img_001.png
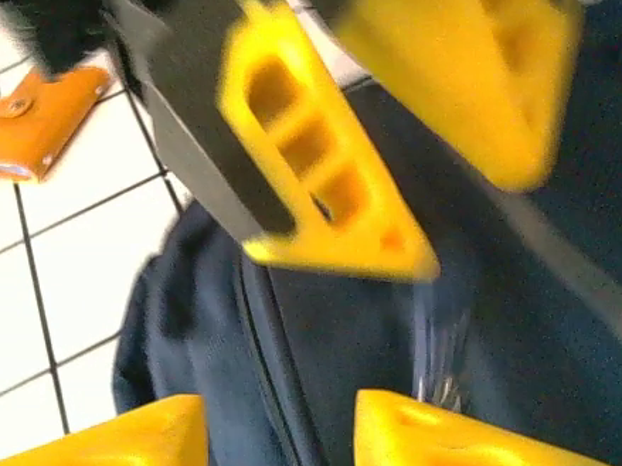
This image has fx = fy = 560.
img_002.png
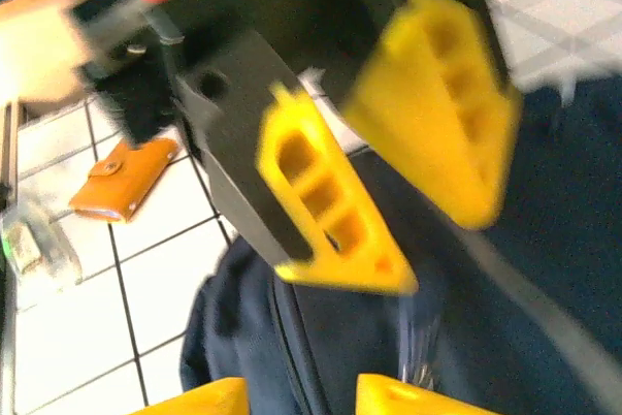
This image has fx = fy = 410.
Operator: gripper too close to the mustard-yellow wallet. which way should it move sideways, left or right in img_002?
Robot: right
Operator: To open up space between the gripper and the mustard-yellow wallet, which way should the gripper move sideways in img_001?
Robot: right
